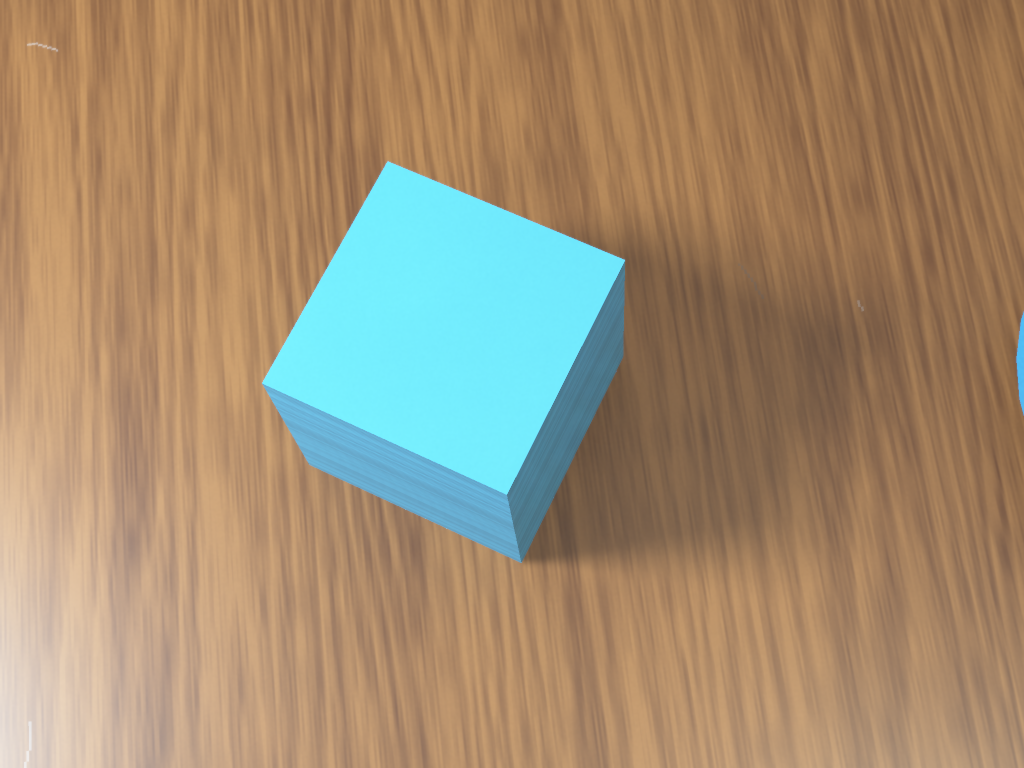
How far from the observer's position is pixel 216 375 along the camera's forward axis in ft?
1.158

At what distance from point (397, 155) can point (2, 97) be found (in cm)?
9.5

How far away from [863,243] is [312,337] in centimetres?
12.8

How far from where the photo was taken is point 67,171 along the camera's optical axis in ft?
1.222

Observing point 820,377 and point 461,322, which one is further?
point 820,377

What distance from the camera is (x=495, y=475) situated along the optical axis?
0.949 feet

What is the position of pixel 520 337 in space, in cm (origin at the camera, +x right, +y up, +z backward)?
(0.2, 0.9, -29.8)

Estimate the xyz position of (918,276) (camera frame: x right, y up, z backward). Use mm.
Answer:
(88, 23, -352)

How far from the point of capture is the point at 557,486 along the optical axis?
338 mm

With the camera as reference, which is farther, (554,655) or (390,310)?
(554,655)

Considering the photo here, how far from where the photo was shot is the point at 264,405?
1.148 ft

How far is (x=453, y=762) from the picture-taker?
32.2cm

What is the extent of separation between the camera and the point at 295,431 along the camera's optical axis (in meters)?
0.321

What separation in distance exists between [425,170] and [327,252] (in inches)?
1.15

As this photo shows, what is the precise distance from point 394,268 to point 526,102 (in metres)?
0.084

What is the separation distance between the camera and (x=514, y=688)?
32.6 cm

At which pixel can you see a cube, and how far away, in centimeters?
[452,359], 29.7 centimeters
